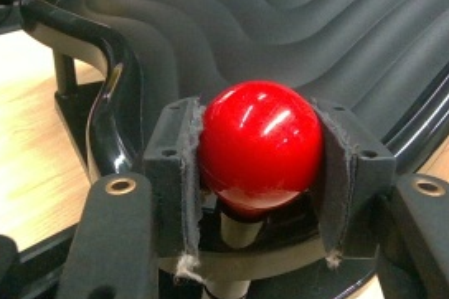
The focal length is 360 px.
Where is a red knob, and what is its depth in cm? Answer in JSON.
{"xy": [261, 144], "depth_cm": 8.3}
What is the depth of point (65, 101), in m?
0.300
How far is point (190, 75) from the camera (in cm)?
18.3
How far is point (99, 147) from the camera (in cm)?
12.3
